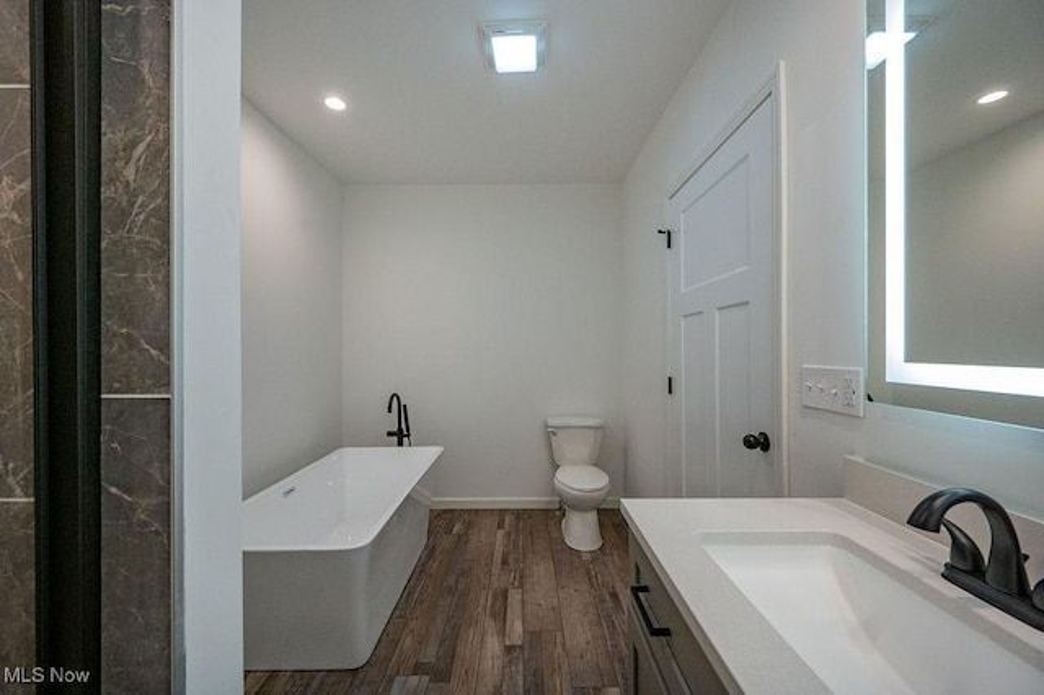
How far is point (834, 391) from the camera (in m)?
1.066
